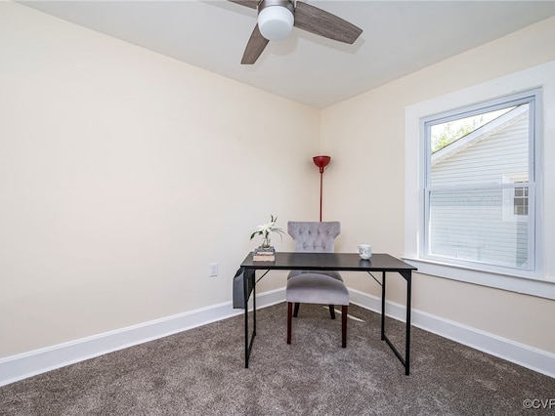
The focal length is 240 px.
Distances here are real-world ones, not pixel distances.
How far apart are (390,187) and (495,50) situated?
4.28 feet

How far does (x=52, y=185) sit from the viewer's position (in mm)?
1660

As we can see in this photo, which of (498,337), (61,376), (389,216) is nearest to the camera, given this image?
(61,376)

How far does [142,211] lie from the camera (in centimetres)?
202

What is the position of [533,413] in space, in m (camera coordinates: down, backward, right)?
(1.11, -1.35, 1.39)

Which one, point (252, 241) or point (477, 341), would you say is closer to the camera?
point (477, 341)

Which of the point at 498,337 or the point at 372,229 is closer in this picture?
the point at 498,337

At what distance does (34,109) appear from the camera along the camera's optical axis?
5.24 ft

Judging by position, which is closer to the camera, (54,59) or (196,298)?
(54,59)

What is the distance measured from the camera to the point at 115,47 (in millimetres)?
1885

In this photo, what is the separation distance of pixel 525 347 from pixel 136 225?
3.06 m

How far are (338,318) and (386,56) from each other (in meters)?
2.49

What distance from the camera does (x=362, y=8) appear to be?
161 centimetres

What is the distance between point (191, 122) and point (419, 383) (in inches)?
105

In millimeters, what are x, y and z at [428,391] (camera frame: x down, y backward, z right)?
(1116, -1502, 918)

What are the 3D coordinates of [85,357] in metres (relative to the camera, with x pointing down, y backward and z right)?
(1.11, -1.75, -1.42)

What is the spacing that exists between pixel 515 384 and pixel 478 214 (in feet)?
3.96

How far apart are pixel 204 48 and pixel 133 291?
2115mm

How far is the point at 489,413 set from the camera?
1.35 m

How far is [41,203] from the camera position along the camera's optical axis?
64.0 inches

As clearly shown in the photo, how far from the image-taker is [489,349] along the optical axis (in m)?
1.91

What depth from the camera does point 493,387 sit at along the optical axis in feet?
5.06

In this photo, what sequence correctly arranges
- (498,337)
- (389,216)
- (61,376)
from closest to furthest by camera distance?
(61,376) → (498,337) → (389,216)
